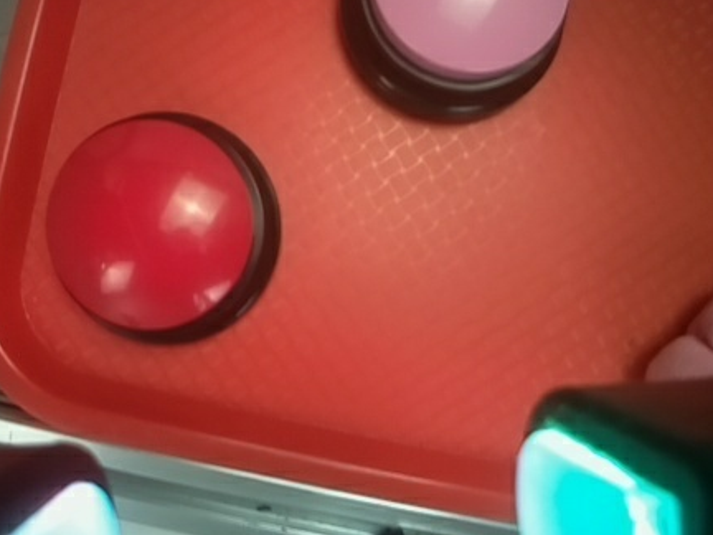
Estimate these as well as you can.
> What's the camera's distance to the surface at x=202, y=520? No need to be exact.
8 inches
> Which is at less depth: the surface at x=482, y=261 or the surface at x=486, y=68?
the surface at x=486, y=68
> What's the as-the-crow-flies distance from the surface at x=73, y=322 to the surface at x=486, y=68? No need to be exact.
7 inches
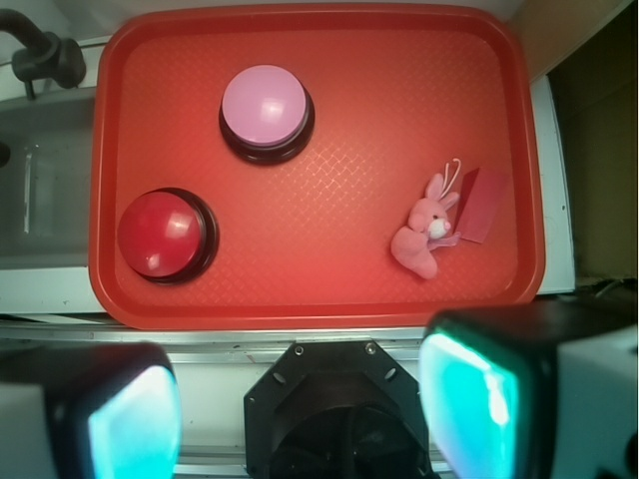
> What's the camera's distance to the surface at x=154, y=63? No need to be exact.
12 inches
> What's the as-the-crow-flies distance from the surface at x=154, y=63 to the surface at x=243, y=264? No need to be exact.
9 inches
